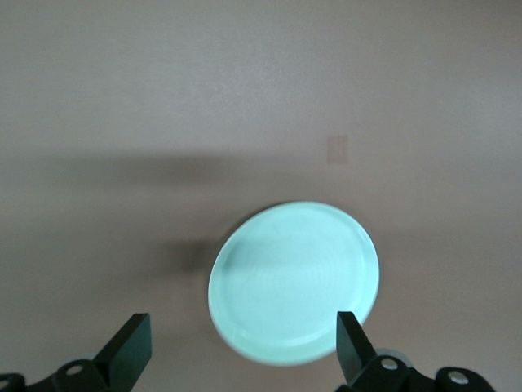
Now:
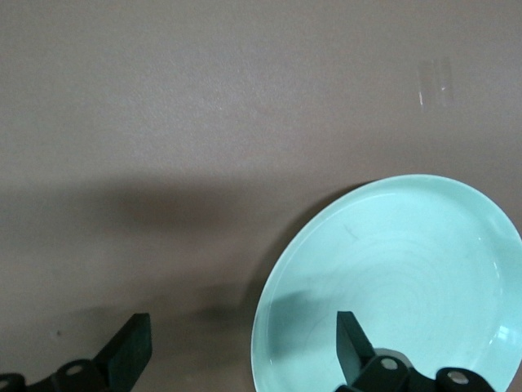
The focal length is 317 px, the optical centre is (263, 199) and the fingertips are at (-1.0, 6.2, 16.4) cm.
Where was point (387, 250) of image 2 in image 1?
[296, 241]
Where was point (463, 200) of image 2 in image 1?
[344, 220]
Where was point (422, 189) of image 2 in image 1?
[322, 211]
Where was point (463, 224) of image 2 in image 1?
[344, 233]
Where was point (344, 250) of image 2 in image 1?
[271, 236]
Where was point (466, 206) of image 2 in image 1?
[346, 223]
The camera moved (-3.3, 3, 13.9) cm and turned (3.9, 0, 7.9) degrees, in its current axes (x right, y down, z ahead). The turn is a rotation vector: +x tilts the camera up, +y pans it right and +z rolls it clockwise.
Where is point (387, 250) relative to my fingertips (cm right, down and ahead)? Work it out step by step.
Same point in image 1: (296, 241)
Lens distortion: small
With the camera's turn undone = (296, 241) rotated by (-3.9, 0, -7.9) degrees = (303, 258)
Shift in x = 303 − 387 = -84 px
Pixels from centre = 303 − 263 = 40 px
Depth = (focal length × move right − pixels from centre × move ahead) / shift = (317 × (-3.3) − 40 × 13.9) / (-84) = (-1046.1 − 556) / (-84) = -1602.1 / (-84) = 19.1 cm
Right of the camera = (x − centre x) × depth / focal length = (387 − 263) × 19.1 / 317 = 7.5 cm
Down from the camera = (y − centre y) × depth / focal length = (250 − 199) × 19.1 / 317 = 3.1 cm
Offset = (right, down, depth) − fingertips = (7.5, 3.1, 19.1) − (-1.0, 6.2, 16.4) = (8.5, -3.1, 2.7) cm
Between the fingers? no
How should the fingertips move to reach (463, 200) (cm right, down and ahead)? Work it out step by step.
Same point in image 1: (344, 220)
Lens distortion: small
With the camera's turn undone = (344, 220) rotated by (-3.9, 0, -7.9) degrees = (348, 230)
Shift in x = 348 − 463 = -115 px
Pixels from centre = 348 − 263 = 85 px
Depth = (focal length × move right − pixels from centre × move ahead) / shift = (317 × (-3.3) − 85 × 13.9) / (-115) = (-1046.1 − 1181.5) / (-115) = -2227.6 / (-115) = 19.4 cm
Right of the camera ≈ 12.4 cm
Down from the camera ≈ 0.1 cm
Offset = (right, down, depth) − fingertips = (12.4, 0.1, 19.4) − (-1.0, 6.2, 16.4) = (13.4, -6.1, 3.0) cm
Between the fingers? no
